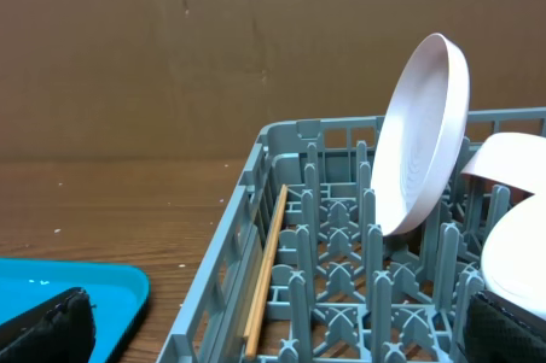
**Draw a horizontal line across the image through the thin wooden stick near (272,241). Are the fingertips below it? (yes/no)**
Yes.

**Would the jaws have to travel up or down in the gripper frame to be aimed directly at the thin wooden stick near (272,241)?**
Down.

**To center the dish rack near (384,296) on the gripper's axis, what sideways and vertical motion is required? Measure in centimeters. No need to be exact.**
Right 6 cm, then down 10 cm.

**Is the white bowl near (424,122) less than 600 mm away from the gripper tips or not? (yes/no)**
Yes.

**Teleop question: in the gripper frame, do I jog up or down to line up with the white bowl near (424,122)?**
Down.

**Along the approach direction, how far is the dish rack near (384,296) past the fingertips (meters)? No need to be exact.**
0.11 m.

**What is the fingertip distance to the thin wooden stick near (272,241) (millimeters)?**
293 mm.

